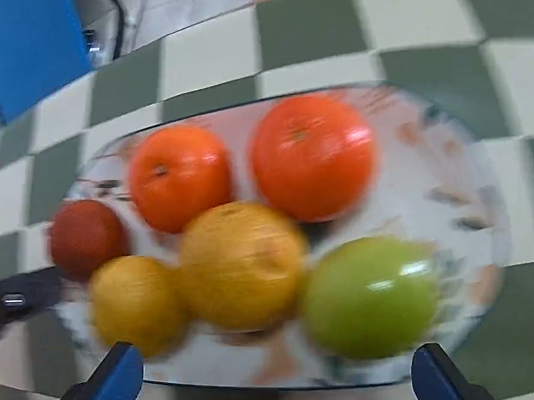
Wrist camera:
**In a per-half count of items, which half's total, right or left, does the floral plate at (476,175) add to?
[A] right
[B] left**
A

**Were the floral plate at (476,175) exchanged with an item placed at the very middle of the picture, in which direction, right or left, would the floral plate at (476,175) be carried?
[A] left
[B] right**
A

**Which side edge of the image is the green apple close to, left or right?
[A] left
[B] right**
B

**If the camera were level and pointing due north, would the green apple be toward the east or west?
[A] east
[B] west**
A

